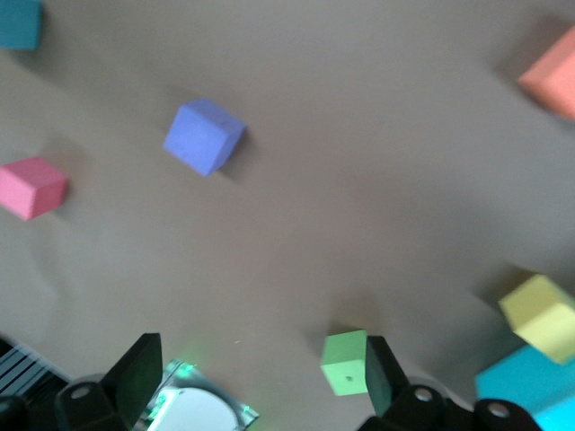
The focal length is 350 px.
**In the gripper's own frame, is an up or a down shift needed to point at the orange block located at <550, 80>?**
The gripper should go up.

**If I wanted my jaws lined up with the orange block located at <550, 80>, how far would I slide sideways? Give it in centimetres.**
About 23.7 centimetres to the right, I think.

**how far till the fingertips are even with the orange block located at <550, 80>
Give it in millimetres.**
About 151 millimetres along the axis.

